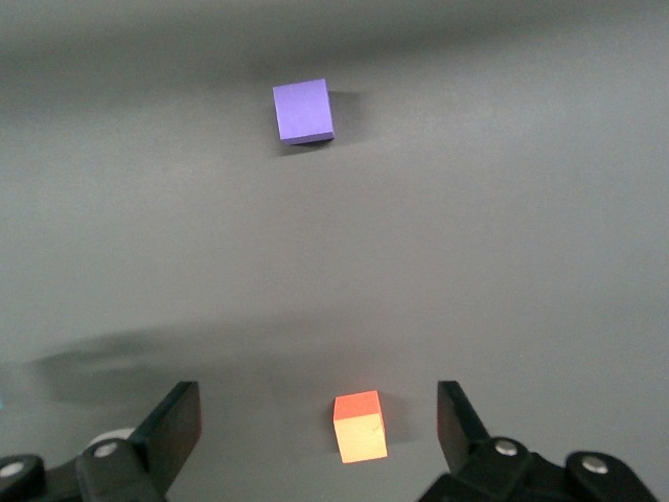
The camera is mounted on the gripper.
Question: the orange block broader than 3 cm
True or false?
Answer: true

Question: Depth reading at the orange block?
Answer: 51.7 cm

